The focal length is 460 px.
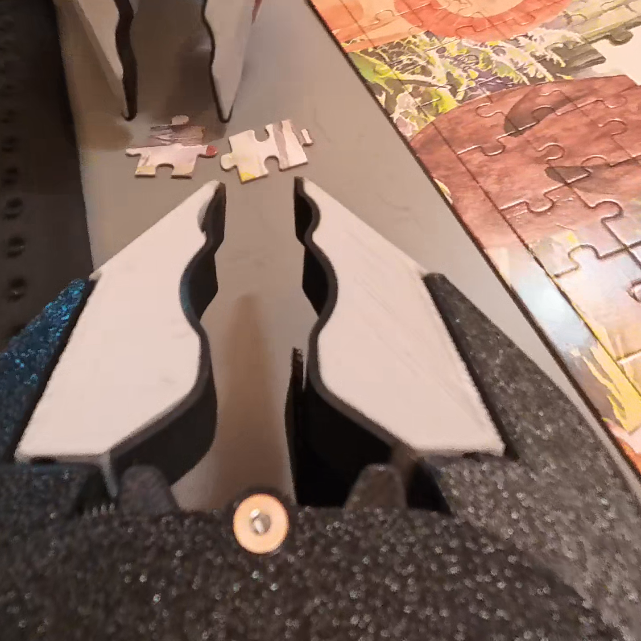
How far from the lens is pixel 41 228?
0.189 meters

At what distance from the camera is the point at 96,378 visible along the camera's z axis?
7.2 centimetres

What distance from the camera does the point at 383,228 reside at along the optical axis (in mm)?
202

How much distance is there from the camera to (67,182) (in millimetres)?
207

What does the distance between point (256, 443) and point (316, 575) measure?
4.96 inches

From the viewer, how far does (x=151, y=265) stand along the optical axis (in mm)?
93

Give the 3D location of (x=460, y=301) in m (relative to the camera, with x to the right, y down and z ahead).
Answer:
(0.026, -0.005, 0.092)

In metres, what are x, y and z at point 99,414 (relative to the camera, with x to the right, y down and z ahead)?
(-0.033, 0.013, 0.068)

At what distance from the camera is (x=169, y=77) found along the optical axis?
23.8 cm

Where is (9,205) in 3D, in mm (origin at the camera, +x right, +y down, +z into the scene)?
(-146, -54, 192)

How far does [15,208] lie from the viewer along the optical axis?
0.191m

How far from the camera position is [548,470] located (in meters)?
0.070

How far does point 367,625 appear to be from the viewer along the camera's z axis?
0.169 ft

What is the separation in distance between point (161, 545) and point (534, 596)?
3.8cm
